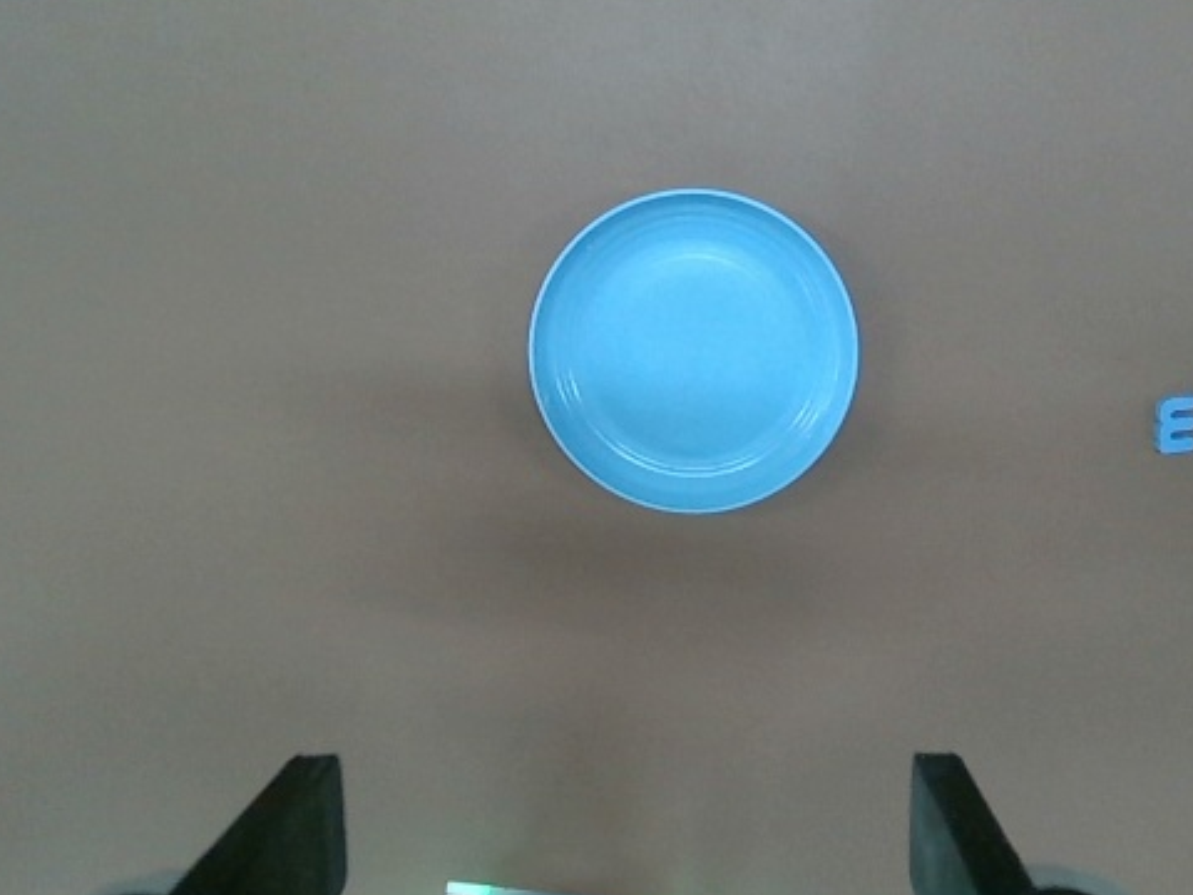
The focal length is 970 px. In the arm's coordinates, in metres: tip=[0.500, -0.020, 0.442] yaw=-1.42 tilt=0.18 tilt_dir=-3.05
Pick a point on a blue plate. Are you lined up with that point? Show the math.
Blue plate: pixel (692, 331)
Going straight down, the gripper lands at: (681, 320)
Error right in the image: about 0.007 m
Error up in the image: about -0.007 m
Image right, in the arm's axes = (cos(yaw), sin(yaw)) = (cos(-1.42), sin(-1.42)) = (0.150, -0.989)
Image up, in the arm's axes = (-sin(yaw), cos(yaw)) = (0.989, 0.150)
Move = error right * image right + error up * image up = 0.007 * (0.150, -0.989) + (-0.007) * (0.989, 0.150) = (-0.006, -0.008) m
Target = tip + move = (0.500, -0.020) + (-0.006, -0.008) = (0.494, -0.028) m
Distance to move = sqrt((-0.006)^2 + (-0.008)^2) = 0.010 m
Lined up (within 0.02 m)? 0.010 < 0.02, so yes
